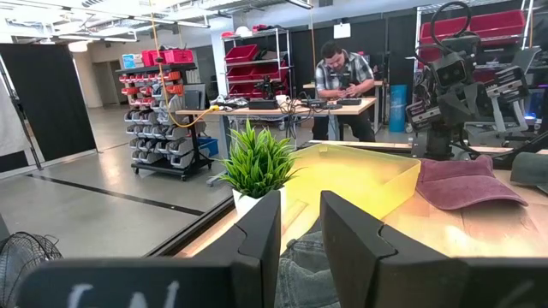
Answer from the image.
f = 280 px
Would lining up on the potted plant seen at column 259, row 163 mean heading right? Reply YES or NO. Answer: NO
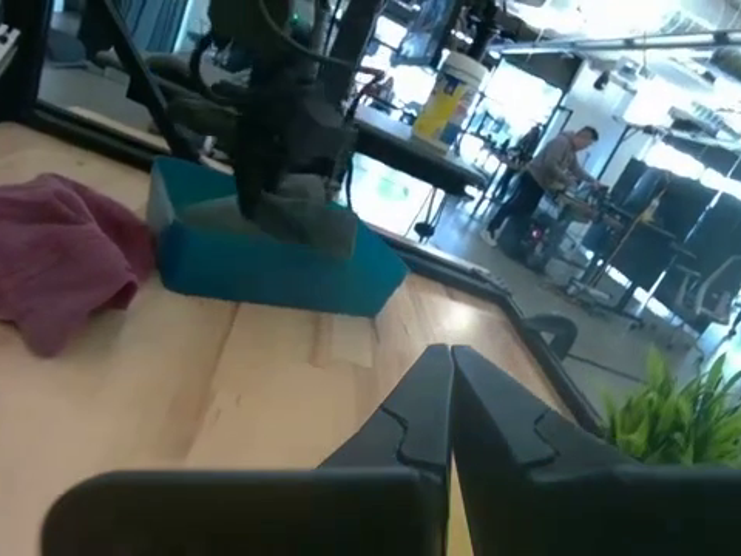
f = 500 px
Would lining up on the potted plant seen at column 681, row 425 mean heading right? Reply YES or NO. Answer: YES
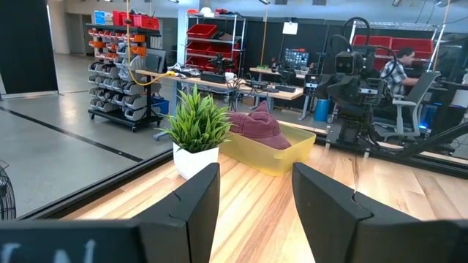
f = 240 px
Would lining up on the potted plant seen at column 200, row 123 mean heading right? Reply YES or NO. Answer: NO
